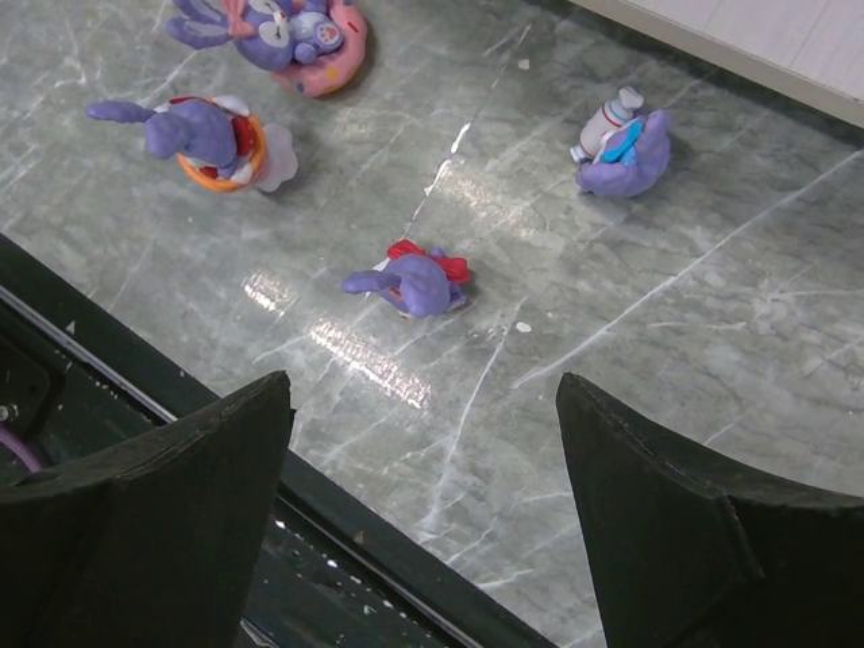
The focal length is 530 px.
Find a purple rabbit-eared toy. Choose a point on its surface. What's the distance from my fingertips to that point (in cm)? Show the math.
Where the fingertips would meet: pixel (423, 387), depth ≈ 14.9 cm
Purple rabbit-eared toy: pixel (274, 34), depth ≈ 27.0 cm
Forward = object depth - fingertip depth = 27.0 - 14.9 = 12.1 cm
Right of the fingertips ≈ -8.1 cm
Down from the fingertips ≈ -16.6 cm
Total distance = √(forward² + right² + down²) = √(12.1² + (-8.1)² + (-16.6)²) = 22.1 cm
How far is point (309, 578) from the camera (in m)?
0.307
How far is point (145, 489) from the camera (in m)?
0.078
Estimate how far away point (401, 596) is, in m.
0.304
